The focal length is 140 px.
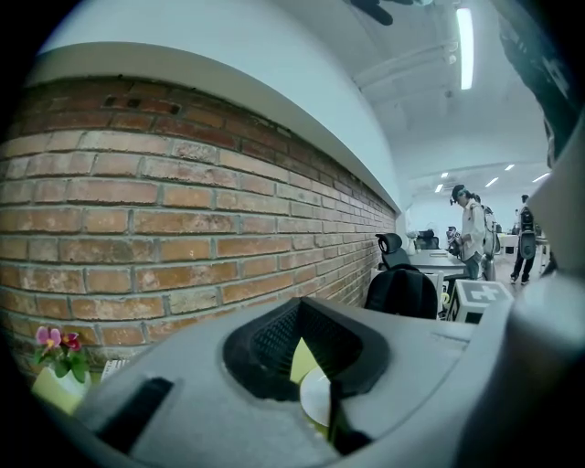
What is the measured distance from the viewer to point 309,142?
0.514 m

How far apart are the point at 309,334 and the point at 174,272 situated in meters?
0.301

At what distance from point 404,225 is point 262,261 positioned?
2760mm

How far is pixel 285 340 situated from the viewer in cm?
8.3

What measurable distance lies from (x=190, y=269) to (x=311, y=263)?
400 millimetres

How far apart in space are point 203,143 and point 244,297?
16.40 inches

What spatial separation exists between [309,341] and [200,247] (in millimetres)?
295

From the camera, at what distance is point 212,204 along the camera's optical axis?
0.297 meters

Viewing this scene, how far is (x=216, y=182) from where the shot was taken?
303 millimetres

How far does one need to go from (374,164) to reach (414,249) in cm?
136.5

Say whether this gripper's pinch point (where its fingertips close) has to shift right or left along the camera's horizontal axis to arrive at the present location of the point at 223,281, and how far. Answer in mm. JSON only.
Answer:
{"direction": "left", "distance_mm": 183}

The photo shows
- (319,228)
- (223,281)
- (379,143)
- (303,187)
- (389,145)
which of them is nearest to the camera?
(223,281)

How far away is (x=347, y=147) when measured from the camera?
52.7 centimetres

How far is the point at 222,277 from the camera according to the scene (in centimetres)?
30.2

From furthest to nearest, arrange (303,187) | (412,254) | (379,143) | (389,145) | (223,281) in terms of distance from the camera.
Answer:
(389,145), (412,254), (379,143), (303,187), (223,281)

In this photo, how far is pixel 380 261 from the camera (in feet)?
4.211

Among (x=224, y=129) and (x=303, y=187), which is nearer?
(x=224, y=129)

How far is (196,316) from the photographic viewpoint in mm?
246

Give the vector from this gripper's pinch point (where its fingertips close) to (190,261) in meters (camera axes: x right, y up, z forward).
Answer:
(-0.237, -0.011, 0.146)

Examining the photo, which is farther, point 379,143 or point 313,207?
point 379,143

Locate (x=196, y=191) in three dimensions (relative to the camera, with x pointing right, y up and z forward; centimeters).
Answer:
(-22.7, 9.4, 27.2)

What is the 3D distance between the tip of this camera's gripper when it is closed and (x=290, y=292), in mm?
368

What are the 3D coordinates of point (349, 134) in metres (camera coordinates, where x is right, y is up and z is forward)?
(0.265, 0.480, 0.570)

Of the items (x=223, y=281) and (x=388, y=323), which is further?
(x=223, y=281)

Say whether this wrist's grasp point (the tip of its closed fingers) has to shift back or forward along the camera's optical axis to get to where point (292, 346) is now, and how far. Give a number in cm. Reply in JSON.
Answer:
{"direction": "back", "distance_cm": 2.2}

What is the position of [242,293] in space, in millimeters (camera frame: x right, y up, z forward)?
(-139, -162, 332)

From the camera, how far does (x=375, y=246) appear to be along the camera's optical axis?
1.150 m
